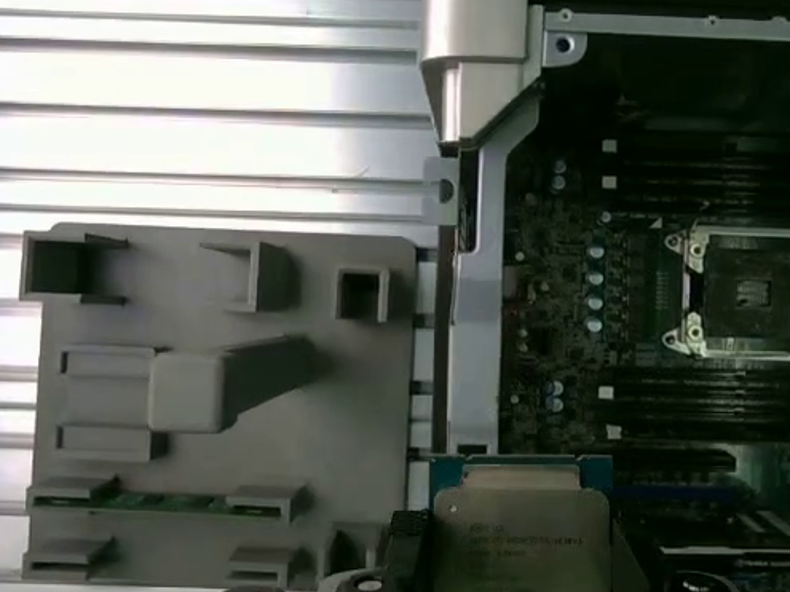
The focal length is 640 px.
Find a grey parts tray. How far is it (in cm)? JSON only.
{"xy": [221, 428], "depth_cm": 23.3}
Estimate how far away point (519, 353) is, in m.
0.355
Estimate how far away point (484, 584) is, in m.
0.151
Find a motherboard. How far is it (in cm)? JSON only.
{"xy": [749, 308], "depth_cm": 35.9}
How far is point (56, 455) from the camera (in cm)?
35.6
